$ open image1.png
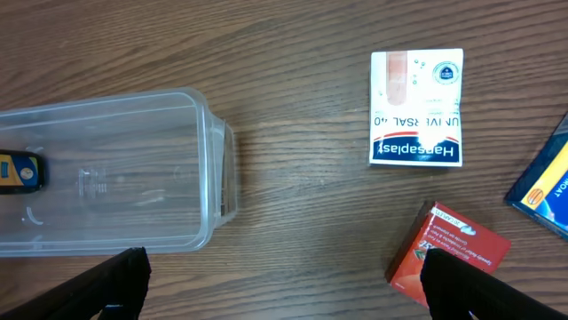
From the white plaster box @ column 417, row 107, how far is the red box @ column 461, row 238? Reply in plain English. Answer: The estimated distance from the red box @ column 461, row 238 to the white plaster box @ column 417, row 107 is 12.1 centimetres.
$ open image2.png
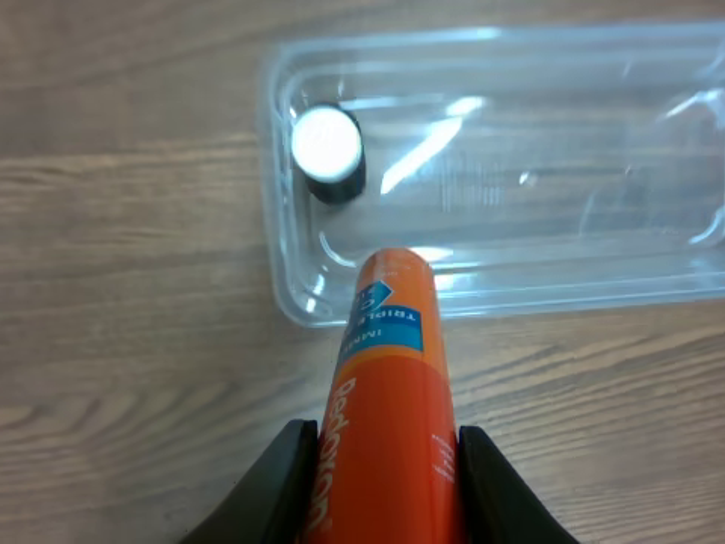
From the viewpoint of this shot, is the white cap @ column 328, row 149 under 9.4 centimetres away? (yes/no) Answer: no
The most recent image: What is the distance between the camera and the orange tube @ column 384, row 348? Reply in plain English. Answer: The camera's distance to the orange tube @ column 384, row 348 comes out to 10.7 centimetres.
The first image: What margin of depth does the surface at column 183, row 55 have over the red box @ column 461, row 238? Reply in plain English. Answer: Subtracting the depth of the red box @ column 461, row 238 from that of the surface at column 183, row 55 gives 10.2 centimetres.
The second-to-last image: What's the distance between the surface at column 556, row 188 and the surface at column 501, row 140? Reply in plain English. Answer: The surface at column 556, row 188 and the surface at column 501, row 140 are 5.8 centimetres apart.
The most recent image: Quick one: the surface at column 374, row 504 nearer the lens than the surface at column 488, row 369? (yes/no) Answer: yes
